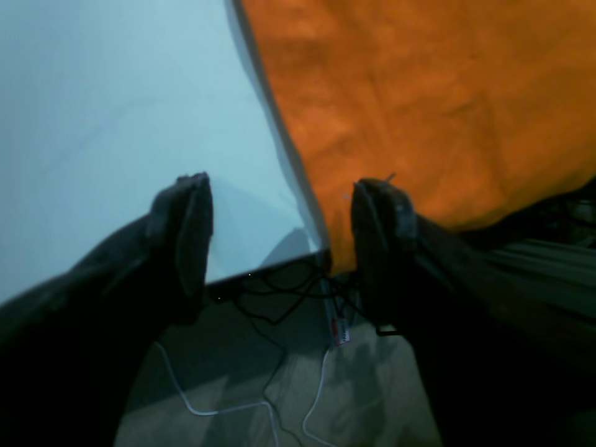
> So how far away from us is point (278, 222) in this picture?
It's roughly 13.4 centimeters from the lens.
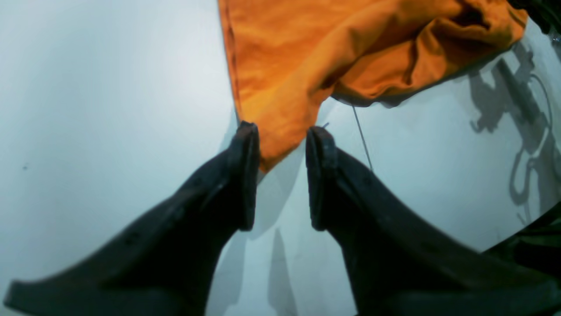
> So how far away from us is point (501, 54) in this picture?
It's roughly 30.3 centimeters from the lens.
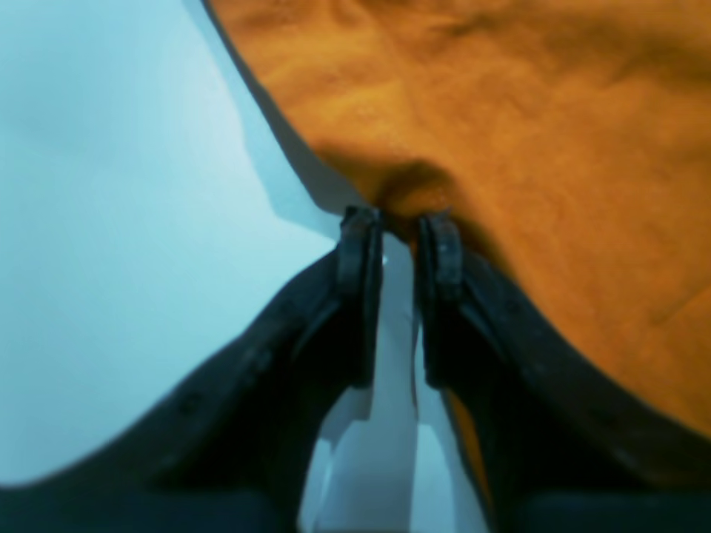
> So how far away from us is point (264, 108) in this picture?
It's roughly 12.0 centimeters from the lens.
